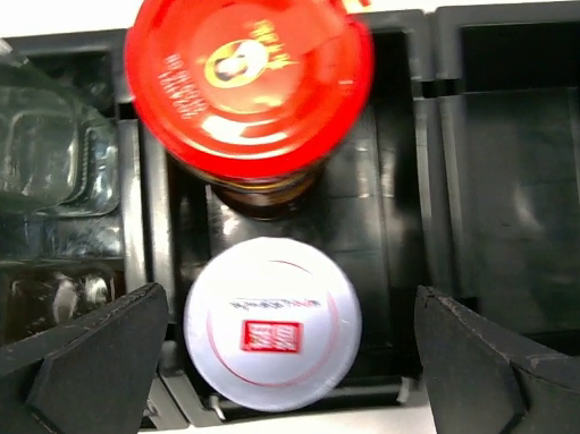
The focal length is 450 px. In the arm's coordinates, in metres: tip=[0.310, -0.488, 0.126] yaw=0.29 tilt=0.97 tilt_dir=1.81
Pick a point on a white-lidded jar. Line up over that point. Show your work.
White-lidded jar: pixel (270, 337)
Where the gripper would land: (288, 295)
Gap right in the picture ≈ -0.006 m
Gap up in the picture ≈ -0.015 m
Picture right, in the arm's axes = (cos(yaw), sin(yaw)) = (cos(0.29), sin(0.29)) = (0.958, 0.286)
Picture up, in the arm's axes = (-sin(yaw), cos(yaw)) = (-0.286, 0.958)
Move = gap right * picture right + gap up * picture up = -0.006 * (0.958, 0.286) + (-0.015) * (-0.286, 0.958) = (-0.001, -0.016) m
New position = tip + move = (0.310, -0.488) + (-0.001, -0.016) = (0.309, -0.504) m
Distance to move = sqrt((-0.001)^2 + (-0.016)^2) = 0.016 m
Lined up to begin with (within 0.02 m)? 0.016 < 0.02, so yes
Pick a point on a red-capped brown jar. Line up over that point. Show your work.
Red-capped brown jar: pixel (248, 71)
Where the gripper would land: (288, 295)
Gap right in the picture ≈ -0.012 m
Gap up in the picture ≈ 0.059 m
Picture right, in the arm's axes = (cos(yaw), sin(yaw)) = (cos(0.29), sin(0.29)) = (0.958, 0.286)
Picture up, in the arm's axes = (-sin(yaw), cos(yaw)) = (-0.286, 0.958)
Move = gap right * picture right + gap up * picture up = -0.012 * (0.958, 0.286) + 0.059 * (-0.286, 0.958) = (-0.028, 0.053) m
New position = tip + move = (0.310, -0.488) + (-0.028, 0.053) = (0.282, -0.435) m
Distance to move = sqrt((-0.028)^2 + 0.053^2) = 0.060 m
Lined up to begin with (within 0.02 m)? 0.060 >= 0.02, so no
